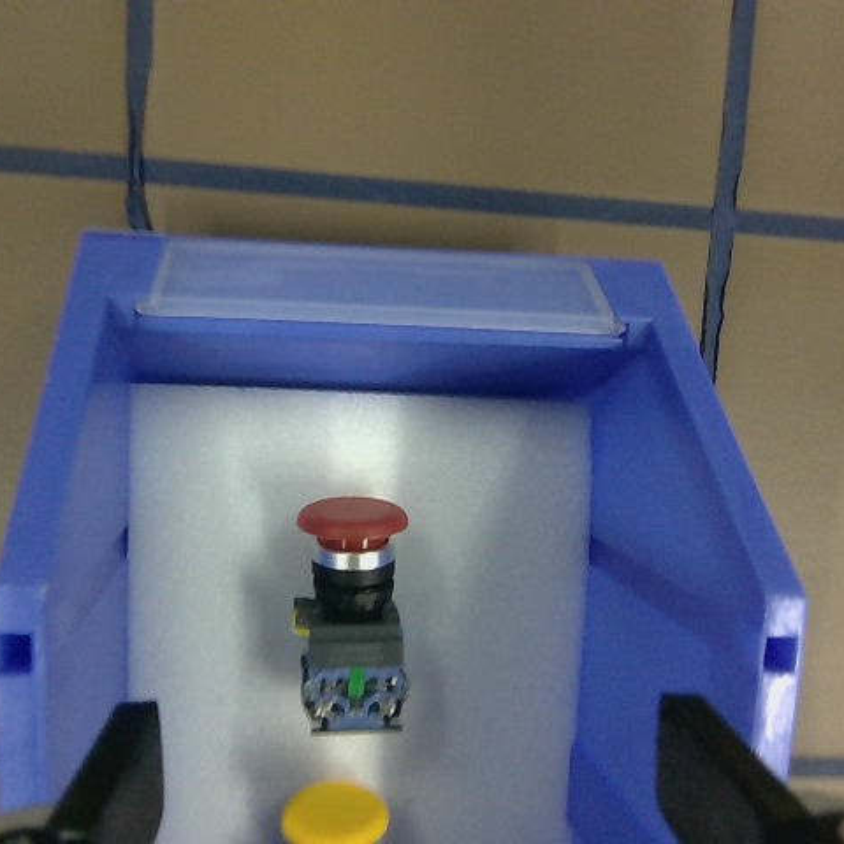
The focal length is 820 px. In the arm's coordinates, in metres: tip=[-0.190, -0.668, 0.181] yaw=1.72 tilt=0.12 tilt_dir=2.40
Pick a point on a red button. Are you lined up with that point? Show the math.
Red button: at (350, 605)
Going straight down, the gripper lands at: (348, 584)
Offset right in the picture ≈ 0.001 m
Offset up in the picture ≈ -0.008 m
Picture right, in the arm's axes = (cos(yaw), sin(yaw)) = (cos(1.72), sin(1.72)) = (-0.149, 0.989)
Picture up, in the arm's axes = (-sin(yaw), cos(yaw)) = (-0.989, -0.149)
Move = offset right · picture right + offset up · picture up = 0.001 · (-0.149, 0.989) + (-0.008) · (-0.989, -0.149) = (0.008, 0.002) m
Goal = tip + move = (-0.190, -0.668) + (0.008, 0.002) = (-0.182, -0.666) m
Length of the move = √(0.008² + 0.002²) = 0.008 m
Lined up (within 0.02 m)? 0.008 < 0.02, so yes
